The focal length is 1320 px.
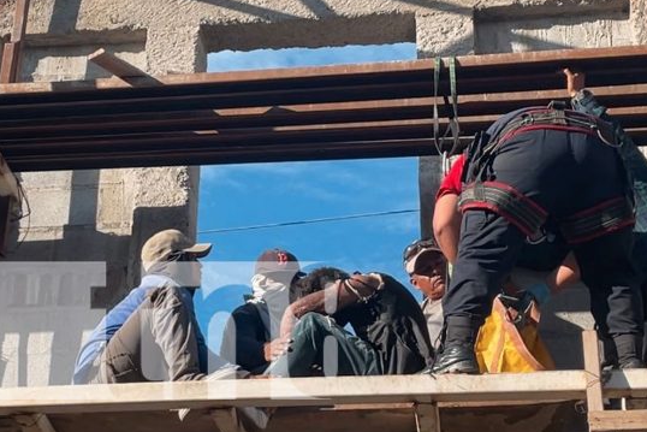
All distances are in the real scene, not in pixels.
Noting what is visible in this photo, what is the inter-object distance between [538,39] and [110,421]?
4.22m

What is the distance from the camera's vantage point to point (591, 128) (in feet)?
20.8

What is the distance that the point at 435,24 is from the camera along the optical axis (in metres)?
9.04

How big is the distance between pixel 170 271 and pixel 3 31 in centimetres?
359

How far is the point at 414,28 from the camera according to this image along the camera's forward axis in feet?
30.4

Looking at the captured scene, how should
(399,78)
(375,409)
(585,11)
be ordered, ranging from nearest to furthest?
(375,409)
(399,78)
(585,11)

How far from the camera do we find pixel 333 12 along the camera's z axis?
9170 millimetres

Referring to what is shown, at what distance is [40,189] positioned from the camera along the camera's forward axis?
906 centimetres

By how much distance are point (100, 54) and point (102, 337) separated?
179 centimetres

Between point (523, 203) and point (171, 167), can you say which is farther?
point (171, 167)

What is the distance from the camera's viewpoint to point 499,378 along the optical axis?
19.1 feet

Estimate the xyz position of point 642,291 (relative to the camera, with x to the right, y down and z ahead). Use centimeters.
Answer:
(164, 39, 680)

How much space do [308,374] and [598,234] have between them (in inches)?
61.1

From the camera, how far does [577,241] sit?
252 inches

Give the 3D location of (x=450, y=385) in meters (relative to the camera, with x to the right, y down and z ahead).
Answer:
(0.56, 0.75, 5.81)

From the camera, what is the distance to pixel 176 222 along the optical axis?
8.61 m

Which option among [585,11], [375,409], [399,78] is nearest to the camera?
[375,409]

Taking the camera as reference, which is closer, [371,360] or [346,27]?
[371,360]

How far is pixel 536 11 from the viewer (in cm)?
903

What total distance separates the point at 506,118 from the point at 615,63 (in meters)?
1.26

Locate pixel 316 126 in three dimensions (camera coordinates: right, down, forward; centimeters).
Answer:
(-4, -53, 796)

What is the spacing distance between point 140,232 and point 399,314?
2.55 metres

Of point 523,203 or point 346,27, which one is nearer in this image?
point 523,203
